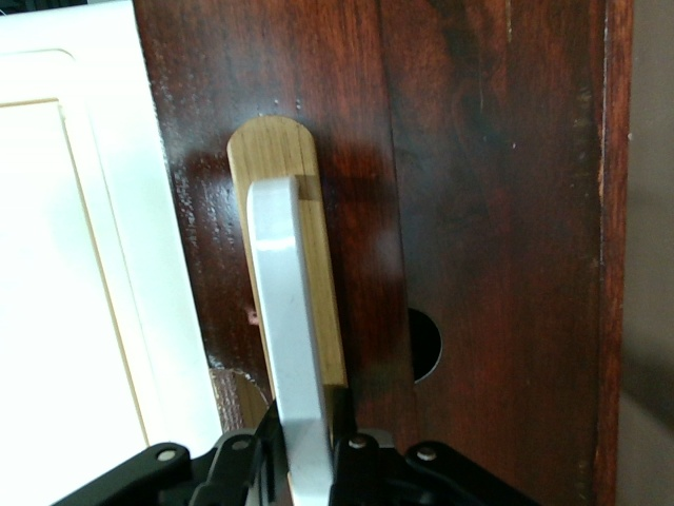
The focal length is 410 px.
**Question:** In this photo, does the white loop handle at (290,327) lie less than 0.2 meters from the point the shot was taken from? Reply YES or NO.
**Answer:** YES

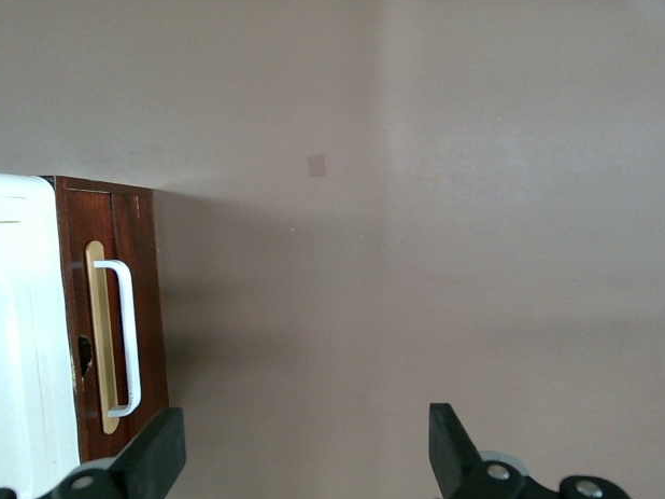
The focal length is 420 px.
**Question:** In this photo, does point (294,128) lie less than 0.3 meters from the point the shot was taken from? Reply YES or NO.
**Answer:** NO

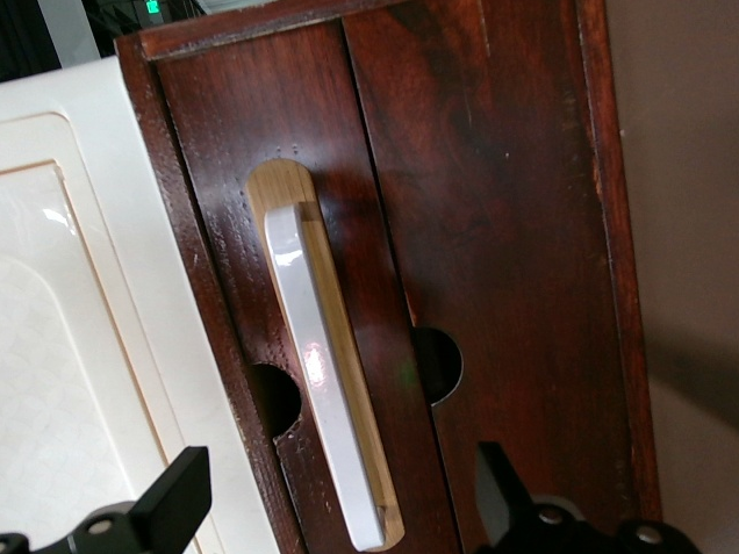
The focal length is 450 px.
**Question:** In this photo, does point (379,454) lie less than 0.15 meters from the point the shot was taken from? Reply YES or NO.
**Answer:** NO

